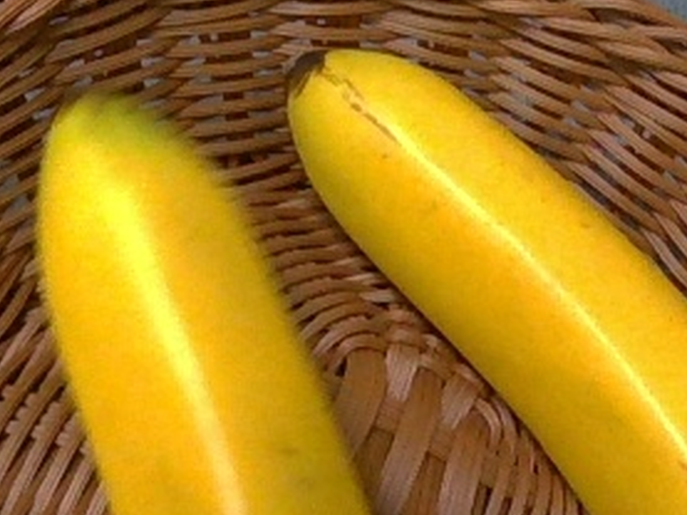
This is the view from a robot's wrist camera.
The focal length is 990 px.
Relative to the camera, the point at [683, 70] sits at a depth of 8.5 inches.
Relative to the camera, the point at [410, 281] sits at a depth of 8.4 inches.
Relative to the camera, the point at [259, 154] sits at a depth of 9.2 inches.
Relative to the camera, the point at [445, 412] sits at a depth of 8.8 inches.
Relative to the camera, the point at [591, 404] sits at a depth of 7.6 inches.
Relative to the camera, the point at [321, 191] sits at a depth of 8.6 inches.
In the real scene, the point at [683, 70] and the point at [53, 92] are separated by 5.2 inches, point to point.
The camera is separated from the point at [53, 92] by 7.8 inches.
